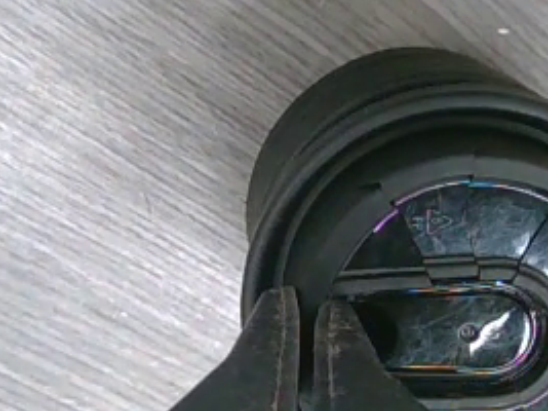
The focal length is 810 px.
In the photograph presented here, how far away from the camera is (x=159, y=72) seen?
0.669 feet

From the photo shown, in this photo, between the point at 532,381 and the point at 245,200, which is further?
the point at 245,200

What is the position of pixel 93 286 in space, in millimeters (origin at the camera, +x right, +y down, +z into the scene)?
(-48, 22, 219)

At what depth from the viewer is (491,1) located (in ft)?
0.69

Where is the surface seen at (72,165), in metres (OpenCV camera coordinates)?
(-0.051, -0.010, 0.208)

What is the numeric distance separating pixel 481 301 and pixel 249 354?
2.14 inches

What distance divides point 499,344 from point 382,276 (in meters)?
0.03

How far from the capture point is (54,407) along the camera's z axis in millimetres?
228

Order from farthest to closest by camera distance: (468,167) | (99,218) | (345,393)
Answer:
(99,218)
(468,167)
(345,393)

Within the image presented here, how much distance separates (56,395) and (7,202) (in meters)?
0.06

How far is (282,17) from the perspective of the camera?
8.03 inches

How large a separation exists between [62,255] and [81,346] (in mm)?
27

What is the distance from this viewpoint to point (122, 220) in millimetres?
214

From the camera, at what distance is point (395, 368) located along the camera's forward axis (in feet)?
0.49

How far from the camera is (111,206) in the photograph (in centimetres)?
21.2

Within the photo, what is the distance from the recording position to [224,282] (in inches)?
8.80

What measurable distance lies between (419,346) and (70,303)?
0.354ft

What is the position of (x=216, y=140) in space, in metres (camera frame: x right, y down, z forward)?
(-0.015, -0.017, 0.211)

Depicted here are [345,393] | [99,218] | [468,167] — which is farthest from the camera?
[99,218]

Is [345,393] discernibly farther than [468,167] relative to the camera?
No

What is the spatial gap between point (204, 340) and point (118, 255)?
0.04m

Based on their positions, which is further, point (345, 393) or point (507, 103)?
point (507, 103)

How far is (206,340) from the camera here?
22.8 centimetres
